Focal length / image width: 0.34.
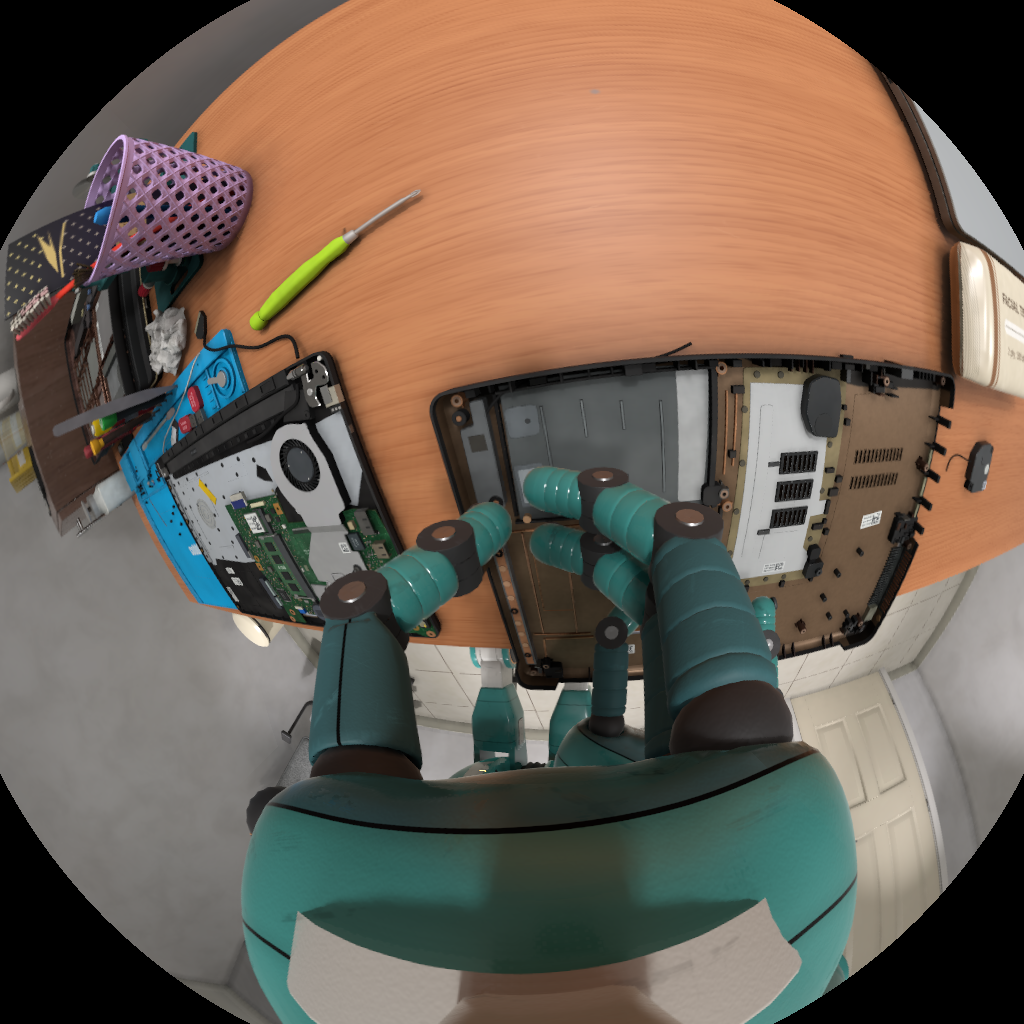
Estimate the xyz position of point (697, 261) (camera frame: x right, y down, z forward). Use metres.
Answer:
(0.089, -0.121, 0.119)

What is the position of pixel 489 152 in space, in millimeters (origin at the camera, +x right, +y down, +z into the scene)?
(-11, -181, 106)

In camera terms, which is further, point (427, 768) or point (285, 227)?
point (427, 768)

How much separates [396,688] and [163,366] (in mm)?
364

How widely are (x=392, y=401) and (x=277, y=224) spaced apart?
0.523 feet

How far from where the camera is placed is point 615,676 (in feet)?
0.514

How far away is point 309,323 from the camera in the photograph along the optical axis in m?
0.169

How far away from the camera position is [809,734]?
1.132m

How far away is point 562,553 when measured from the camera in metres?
0.118

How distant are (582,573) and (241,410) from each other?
10.00 inches

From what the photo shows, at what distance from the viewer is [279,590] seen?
0.966 feet

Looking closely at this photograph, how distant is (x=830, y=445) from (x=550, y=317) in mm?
178

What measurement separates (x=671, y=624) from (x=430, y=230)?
196 mm

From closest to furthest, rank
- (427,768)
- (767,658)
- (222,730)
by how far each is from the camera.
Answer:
1. (767,658)
2. (222,730)
3. (427,768)

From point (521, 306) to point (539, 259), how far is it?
0.086ft

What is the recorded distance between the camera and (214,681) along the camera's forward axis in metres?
1.166

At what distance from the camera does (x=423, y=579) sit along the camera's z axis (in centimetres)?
9.1

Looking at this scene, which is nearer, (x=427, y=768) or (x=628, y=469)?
(x=628, y=469)

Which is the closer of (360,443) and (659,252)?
(659,252)

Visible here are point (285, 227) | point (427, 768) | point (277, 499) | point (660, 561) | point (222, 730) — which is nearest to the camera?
point (660, 561)

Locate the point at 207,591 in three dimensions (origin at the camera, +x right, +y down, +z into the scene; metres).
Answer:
(-0.476, 0.124, 0.384)

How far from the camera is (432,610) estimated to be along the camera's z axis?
94 mm

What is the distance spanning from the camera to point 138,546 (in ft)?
2.938
